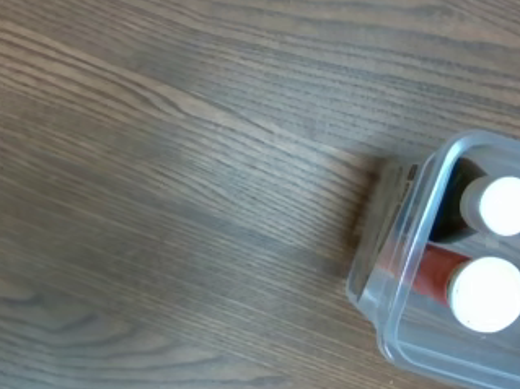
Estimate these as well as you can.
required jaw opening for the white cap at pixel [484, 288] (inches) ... 1.4
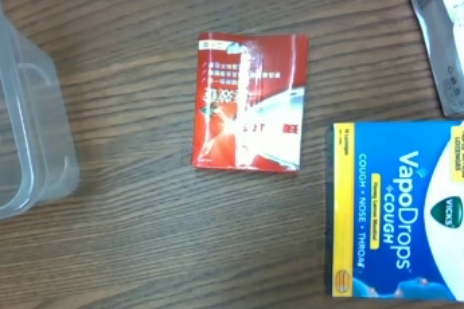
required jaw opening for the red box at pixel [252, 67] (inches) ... 2.7
